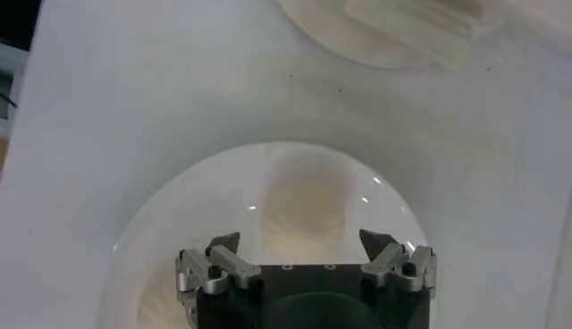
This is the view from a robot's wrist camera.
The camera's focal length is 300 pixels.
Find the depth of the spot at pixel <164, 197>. 24.6 cm.
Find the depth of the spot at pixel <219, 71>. 27.8 cm.
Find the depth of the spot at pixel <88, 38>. 25.4 cm.
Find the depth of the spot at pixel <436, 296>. 33.3 cm.
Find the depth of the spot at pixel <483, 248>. 34.4 cm.
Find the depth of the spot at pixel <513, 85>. 34.6 cm.
